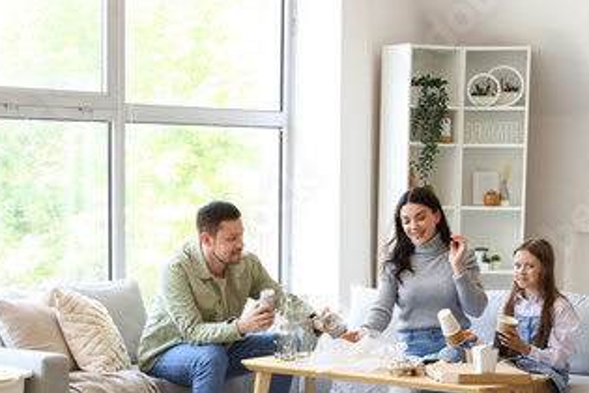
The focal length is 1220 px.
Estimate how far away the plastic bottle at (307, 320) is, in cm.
456.2
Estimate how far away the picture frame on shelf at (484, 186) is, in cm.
725.8
